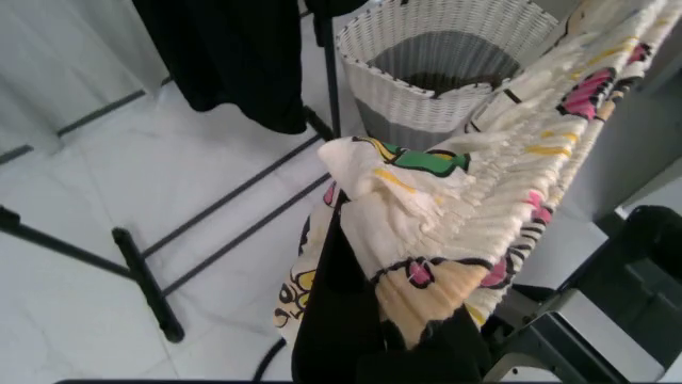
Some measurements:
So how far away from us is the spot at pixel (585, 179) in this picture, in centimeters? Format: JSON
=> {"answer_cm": 109.5}
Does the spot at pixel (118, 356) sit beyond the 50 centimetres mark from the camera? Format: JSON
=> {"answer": true}
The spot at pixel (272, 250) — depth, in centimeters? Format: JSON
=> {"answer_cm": 102.8}
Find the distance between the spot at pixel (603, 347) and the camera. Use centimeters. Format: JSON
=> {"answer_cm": 45.7}
